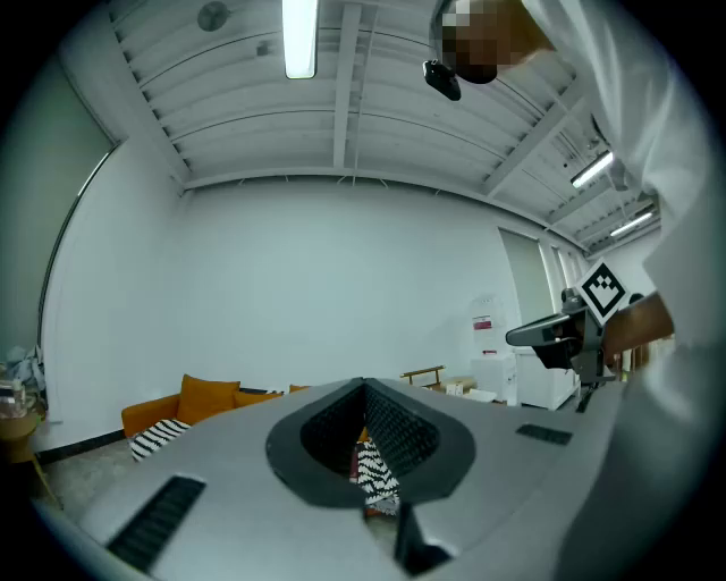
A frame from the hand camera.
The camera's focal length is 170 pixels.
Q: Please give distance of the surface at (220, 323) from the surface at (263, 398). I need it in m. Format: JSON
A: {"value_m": 0.75}
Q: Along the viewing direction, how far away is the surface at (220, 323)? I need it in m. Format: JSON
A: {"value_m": 1.22}
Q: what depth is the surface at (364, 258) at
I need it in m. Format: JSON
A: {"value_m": 1.57}
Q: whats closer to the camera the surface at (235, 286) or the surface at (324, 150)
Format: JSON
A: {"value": "surface at (235, 286)"}
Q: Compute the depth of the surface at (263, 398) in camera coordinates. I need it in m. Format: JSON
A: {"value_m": 0.98}
